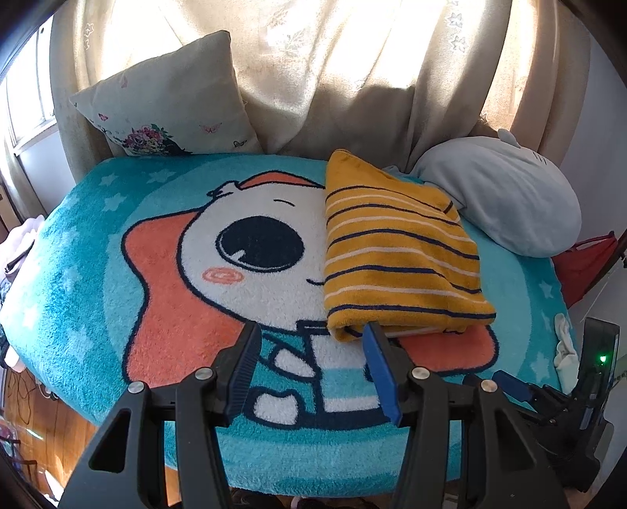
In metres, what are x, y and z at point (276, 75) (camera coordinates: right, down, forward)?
(-0.063, -0.326, 0.319)

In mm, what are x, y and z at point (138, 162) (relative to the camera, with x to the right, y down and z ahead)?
(-388, -226, 400)

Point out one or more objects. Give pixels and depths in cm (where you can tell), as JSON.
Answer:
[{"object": "grey plush cushion", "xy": [502, 204], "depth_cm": 31.0}, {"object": "teal cartoon blanket", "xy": [98, 274]}, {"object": "floral pillow", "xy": [169, 102], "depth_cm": 26.6}]

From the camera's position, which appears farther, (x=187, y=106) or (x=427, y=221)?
(x=187, y=106)

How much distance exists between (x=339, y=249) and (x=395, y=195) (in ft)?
0.366

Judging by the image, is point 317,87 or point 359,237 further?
point 317,87

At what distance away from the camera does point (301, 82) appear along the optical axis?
319 millimetres

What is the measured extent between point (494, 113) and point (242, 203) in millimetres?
559

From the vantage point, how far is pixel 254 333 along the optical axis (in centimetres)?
10.6

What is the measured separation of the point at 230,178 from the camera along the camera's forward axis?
1.271 feet

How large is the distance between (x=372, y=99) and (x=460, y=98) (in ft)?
0.599

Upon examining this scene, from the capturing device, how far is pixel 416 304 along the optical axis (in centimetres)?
21.9

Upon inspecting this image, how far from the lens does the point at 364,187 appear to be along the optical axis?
0.974 feet

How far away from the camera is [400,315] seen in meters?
0.211

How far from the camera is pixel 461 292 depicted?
0.231 metres

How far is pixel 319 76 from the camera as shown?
0.305 meters

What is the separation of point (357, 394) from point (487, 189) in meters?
0.383

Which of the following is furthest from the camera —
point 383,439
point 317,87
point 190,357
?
point 317,87
